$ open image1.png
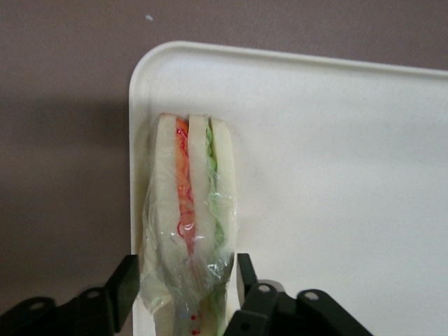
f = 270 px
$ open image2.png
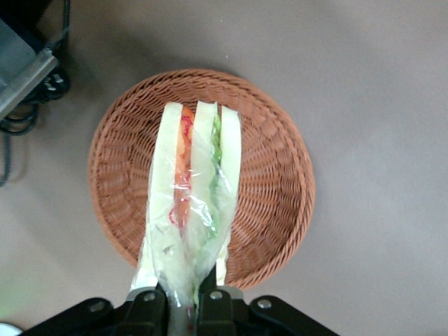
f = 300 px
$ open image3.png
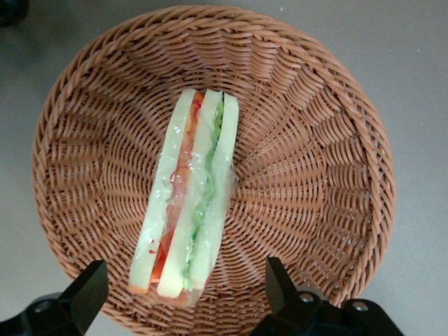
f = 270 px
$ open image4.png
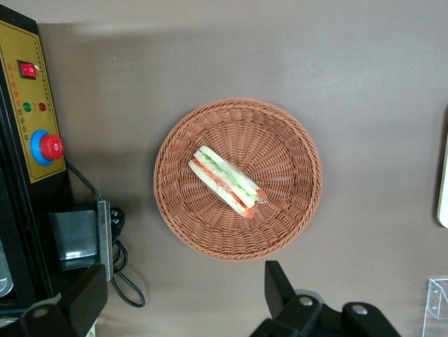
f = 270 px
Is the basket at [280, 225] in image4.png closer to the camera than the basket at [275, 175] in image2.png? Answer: nope
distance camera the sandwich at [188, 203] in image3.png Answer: 7.1 in
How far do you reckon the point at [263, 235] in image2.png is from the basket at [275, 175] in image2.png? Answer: 3.4 in
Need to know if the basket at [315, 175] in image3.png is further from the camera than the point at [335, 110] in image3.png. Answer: yep
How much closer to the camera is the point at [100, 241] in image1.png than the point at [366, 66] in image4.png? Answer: 10.6 in
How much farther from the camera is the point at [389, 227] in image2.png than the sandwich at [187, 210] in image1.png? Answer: 9.3 in
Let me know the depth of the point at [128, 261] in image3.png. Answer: 11.0 in
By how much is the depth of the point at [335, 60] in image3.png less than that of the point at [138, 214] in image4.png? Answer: 14.4 in
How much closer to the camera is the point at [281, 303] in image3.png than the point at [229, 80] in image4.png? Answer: 14.7 in
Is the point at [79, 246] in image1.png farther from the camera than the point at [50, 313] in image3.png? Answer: yep
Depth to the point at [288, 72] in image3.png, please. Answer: 7.8 in
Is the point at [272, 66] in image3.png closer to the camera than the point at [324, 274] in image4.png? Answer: yep
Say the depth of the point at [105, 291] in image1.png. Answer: 4.4 in
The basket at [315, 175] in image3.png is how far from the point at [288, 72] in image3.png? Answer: 3.7 in
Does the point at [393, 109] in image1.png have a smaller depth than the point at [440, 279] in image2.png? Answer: yep
